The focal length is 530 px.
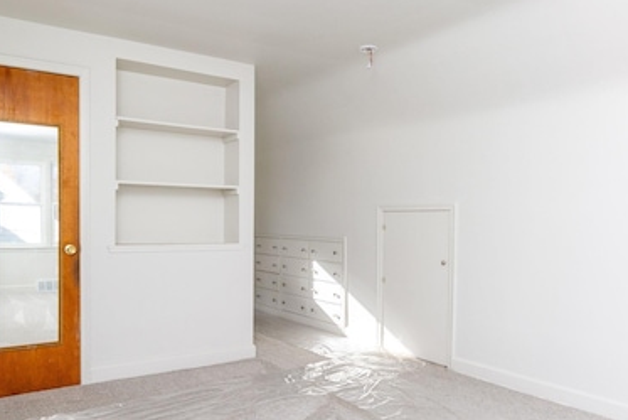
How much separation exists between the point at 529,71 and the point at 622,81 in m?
0.52

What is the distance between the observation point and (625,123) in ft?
10.6

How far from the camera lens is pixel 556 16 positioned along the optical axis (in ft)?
10.0

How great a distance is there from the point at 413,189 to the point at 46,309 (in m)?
2.97

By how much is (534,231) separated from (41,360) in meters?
3.43

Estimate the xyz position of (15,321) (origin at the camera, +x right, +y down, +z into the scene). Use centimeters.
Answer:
(-196, 73, 337)

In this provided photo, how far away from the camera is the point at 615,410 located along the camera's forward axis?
3.25m

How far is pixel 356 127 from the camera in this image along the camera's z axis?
5068mm

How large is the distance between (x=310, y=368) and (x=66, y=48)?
9.61 feet

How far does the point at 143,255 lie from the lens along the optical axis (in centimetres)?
388

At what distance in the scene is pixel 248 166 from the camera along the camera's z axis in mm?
4453

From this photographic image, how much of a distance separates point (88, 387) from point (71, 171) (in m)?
1.48

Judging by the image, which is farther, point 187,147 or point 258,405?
point 187,147

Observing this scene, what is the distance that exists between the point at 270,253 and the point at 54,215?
10.7 feet

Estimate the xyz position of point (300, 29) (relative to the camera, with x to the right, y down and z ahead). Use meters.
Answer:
(-0.10, -1.21, 3.59)

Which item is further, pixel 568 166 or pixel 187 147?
pixel 187 147

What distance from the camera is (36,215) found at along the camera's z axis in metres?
3.42

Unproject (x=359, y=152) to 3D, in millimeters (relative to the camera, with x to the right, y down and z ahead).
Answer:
(420, -543, 5108)

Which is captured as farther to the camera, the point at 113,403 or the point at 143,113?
the point at 143,113

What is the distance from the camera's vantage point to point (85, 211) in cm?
359

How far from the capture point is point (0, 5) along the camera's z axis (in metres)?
3.12
